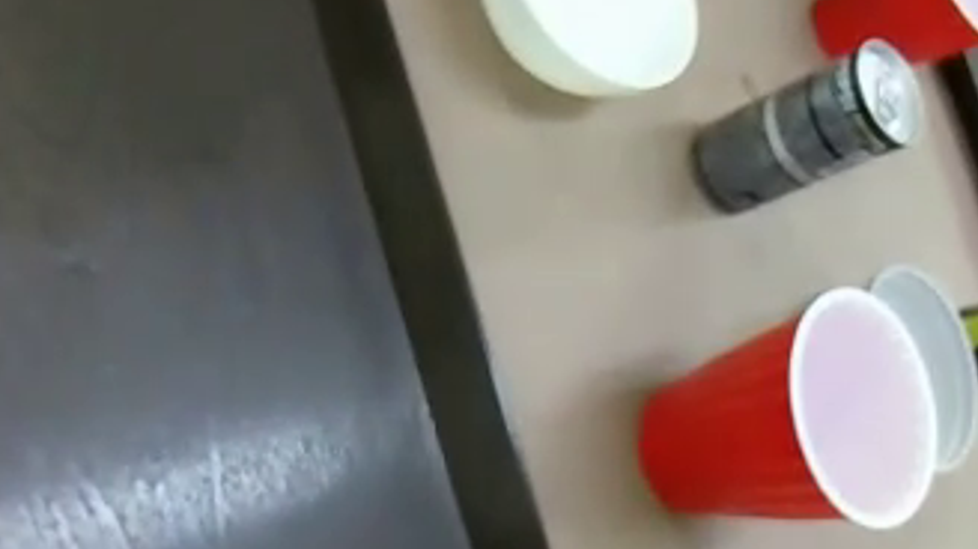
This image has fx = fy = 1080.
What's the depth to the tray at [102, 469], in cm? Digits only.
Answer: 35.1
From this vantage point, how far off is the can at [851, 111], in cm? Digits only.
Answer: 49.2
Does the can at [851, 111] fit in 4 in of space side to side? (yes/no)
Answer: yes
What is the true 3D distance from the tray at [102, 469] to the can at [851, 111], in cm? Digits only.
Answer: 36.9
